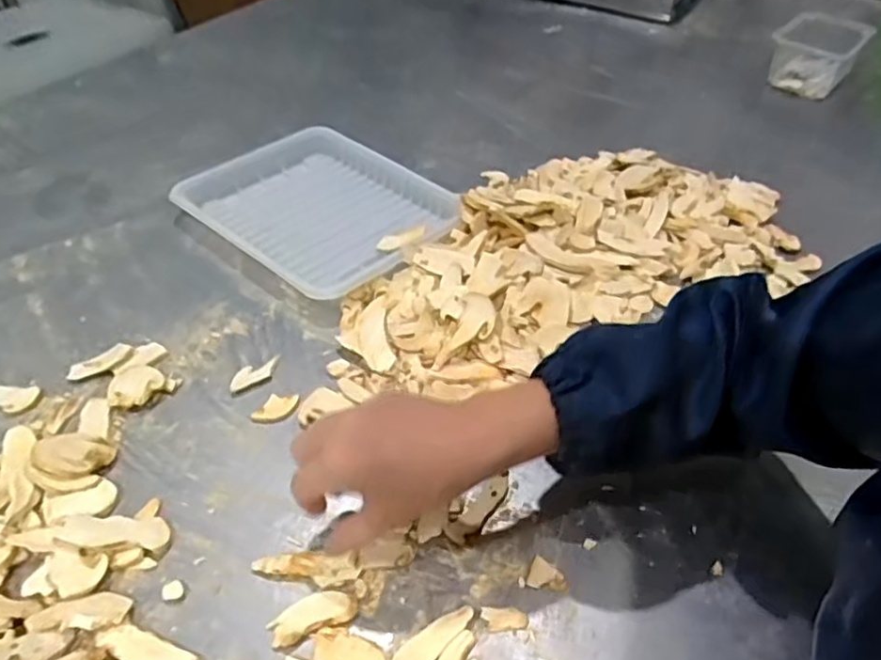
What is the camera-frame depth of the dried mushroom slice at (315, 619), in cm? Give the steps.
Opposite edges: (272, 641), (357, 603)
Real span across the line of sight ≈ 5.6 cm
Span in the image = √((357 - 272)² + (641 - 603)²) = 93 px
Focal length ≈ 650 px
Depth = focal length × real span / span in the image = 650 × 5.6 / 93 = 39.1 cm
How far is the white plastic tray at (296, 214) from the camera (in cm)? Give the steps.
Opposite edges: (170, 193), (459, 217)
Real span across the line of sight ≈ 30.6 cm
Span in the image = √((459 - 170)² + (217 - 193)²) = 290 px
Depth = focal length × real span / span in the image = 650 × 30.6 / 290 = 68.6 cm
